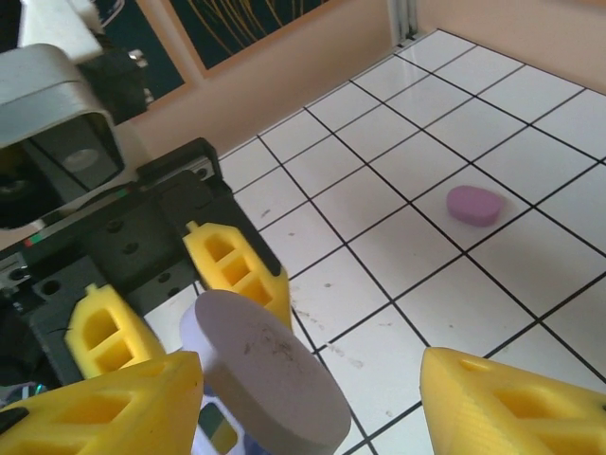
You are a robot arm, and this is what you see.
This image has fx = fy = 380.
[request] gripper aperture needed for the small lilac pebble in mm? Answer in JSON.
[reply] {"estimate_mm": 59}
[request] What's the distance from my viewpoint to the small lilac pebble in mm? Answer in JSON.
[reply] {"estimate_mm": 429}
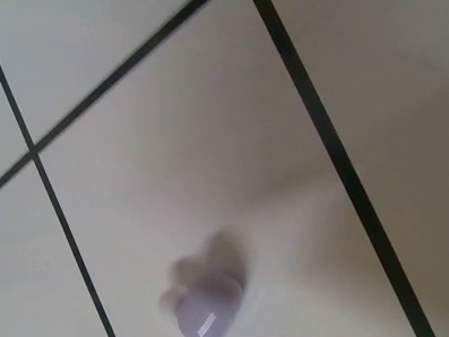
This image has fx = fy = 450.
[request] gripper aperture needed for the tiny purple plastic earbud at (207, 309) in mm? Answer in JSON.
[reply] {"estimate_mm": 15}
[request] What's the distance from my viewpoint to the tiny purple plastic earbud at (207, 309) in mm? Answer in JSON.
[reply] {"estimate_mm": 117}
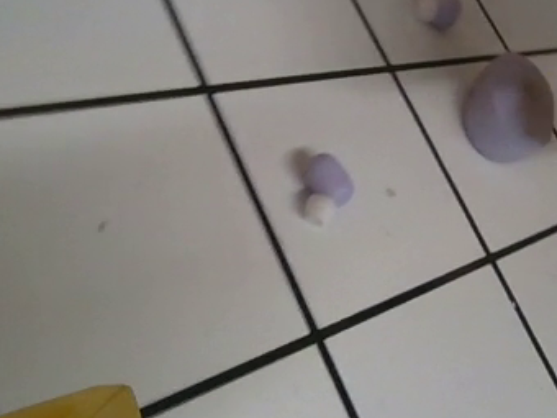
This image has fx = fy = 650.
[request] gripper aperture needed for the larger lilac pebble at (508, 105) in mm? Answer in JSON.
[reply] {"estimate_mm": 44}
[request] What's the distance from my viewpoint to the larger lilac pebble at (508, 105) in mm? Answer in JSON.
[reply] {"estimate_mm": 307}
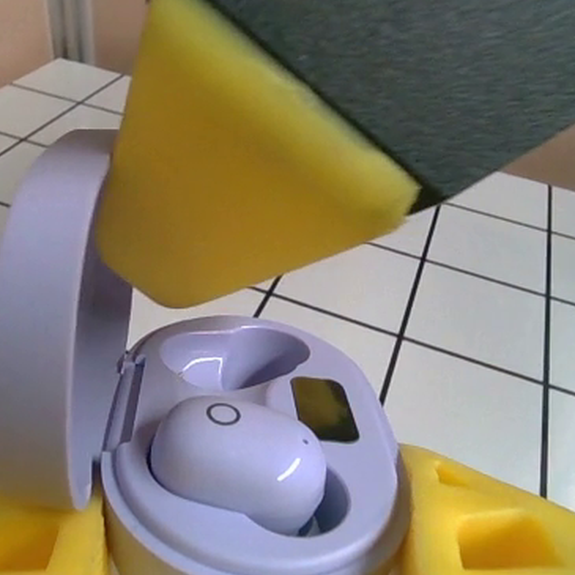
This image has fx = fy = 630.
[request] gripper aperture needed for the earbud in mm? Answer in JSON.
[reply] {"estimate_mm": 12}
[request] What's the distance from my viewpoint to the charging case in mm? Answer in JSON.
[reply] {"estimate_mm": 60}
